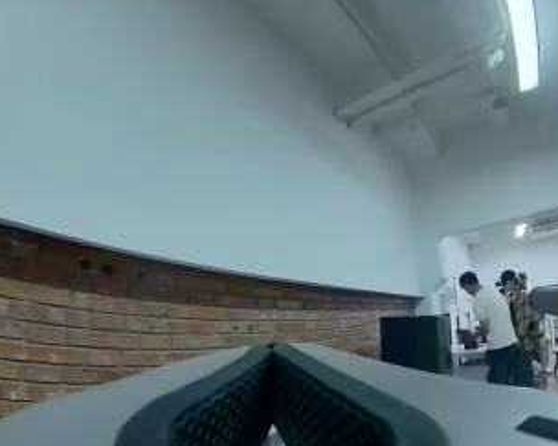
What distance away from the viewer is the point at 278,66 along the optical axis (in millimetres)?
1720

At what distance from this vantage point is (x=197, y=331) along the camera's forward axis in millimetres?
1045

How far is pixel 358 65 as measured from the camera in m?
2.195

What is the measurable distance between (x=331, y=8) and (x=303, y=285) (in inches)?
76.28

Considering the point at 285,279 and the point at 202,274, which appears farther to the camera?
the point at 285,279

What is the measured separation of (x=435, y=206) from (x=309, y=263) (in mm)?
2787

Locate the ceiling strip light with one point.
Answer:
(516,28)

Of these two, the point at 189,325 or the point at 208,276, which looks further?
the point at 208,276

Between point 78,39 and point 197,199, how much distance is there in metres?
0.758

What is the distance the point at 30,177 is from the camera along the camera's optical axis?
1.961 ft

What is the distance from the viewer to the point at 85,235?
0.695m

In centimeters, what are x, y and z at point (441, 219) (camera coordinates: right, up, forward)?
(213.5, 3.9, 338.1)

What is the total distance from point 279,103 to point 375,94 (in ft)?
2.987

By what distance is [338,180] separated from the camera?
6.527 feet

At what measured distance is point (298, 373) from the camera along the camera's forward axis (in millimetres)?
93

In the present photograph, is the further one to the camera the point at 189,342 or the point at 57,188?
the point at 189,342

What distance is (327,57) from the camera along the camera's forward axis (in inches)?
83.54

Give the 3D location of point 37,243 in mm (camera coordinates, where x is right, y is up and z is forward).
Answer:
(-744, -68, 686)
